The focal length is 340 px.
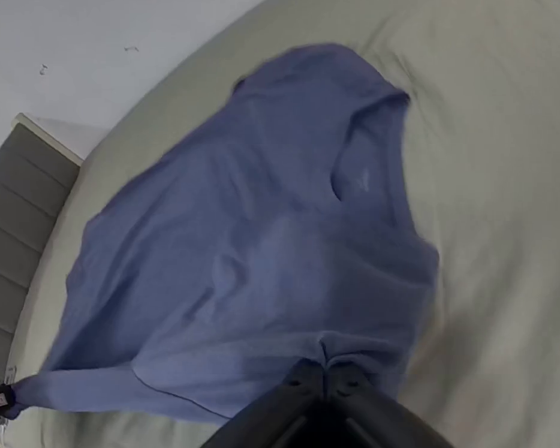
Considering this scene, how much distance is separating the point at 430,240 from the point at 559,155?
0.114 meters

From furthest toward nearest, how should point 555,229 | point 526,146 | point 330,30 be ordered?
point 330,30
point 526,146
point 555,229

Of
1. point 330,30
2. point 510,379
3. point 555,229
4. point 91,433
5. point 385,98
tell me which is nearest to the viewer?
point 510,379

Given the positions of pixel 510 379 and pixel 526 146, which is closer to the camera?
pixel 510 379

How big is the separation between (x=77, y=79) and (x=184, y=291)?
1209mm

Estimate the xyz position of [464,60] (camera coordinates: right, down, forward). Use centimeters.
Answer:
(18.0, -16.4, 27.9)

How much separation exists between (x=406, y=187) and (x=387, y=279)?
0.274 feet

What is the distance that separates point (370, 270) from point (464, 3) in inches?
14.62

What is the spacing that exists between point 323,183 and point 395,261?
0.108 m

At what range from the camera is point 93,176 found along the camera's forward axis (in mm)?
1000

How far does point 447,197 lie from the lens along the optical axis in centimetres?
22.3

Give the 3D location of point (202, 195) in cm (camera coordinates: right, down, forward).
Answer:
(-9.5, -3.5, 41.2)

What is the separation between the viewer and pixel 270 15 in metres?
0.754

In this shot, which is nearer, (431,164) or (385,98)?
(431,164)

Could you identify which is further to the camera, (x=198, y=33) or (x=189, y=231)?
(x=198, y=33)

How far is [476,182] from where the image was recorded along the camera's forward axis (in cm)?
21.3

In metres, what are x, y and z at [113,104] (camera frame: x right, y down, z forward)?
(-0.669, -0.465, 1.206)

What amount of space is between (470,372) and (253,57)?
0.640 meters

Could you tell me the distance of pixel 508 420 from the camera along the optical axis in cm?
13.1

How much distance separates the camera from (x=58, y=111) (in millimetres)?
1203

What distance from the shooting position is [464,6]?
0.326 meters

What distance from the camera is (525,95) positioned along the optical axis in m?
0.218

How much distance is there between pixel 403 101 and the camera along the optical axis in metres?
0.300
